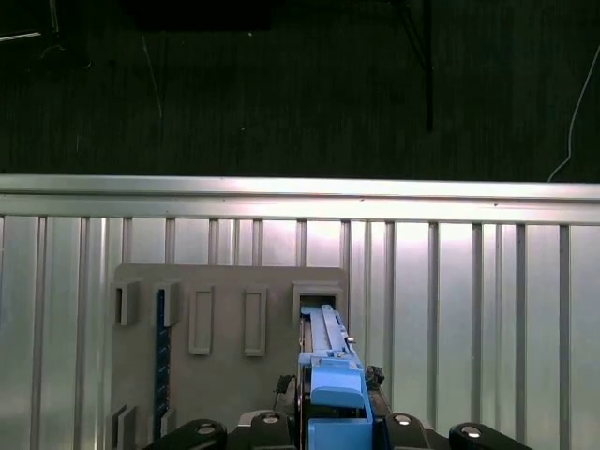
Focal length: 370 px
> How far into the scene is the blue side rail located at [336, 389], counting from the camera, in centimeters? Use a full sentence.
The z-distance from the camera to the blue side rail located at [336, 389] is 12.6 cm.
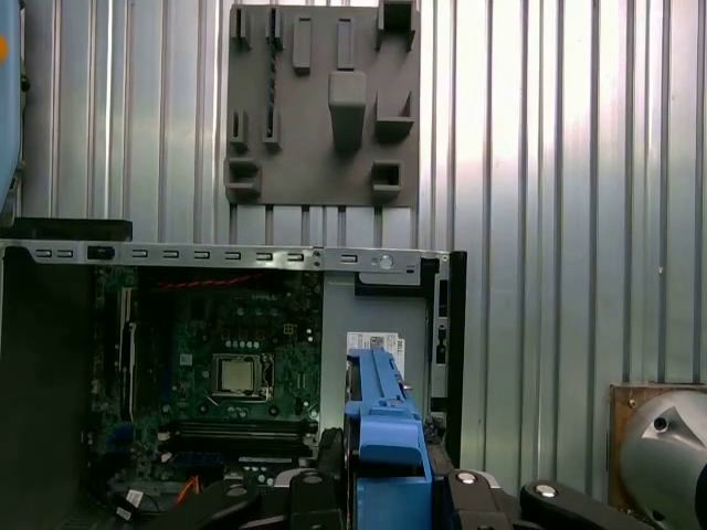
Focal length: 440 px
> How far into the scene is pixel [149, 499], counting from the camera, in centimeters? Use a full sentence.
The z-distance from the camera to pixel [149, 499] is 42.5 cm.
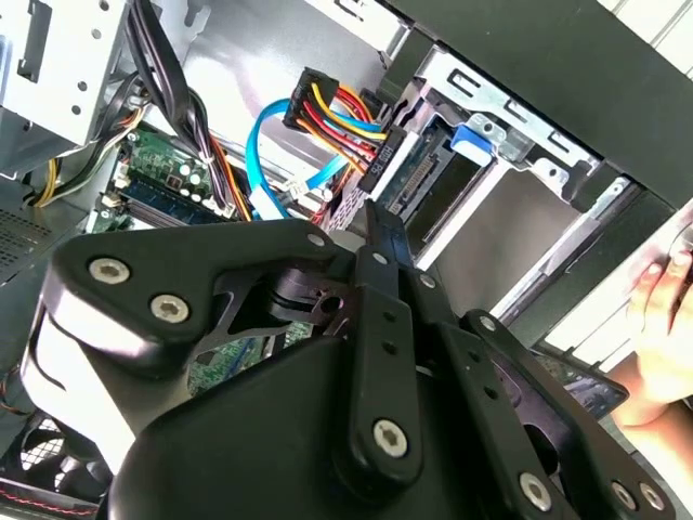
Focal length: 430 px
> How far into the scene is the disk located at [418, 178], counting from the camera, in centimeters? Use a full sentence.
The z-distance from the camera to the disk located at [418, 178] is 18.9 cm.
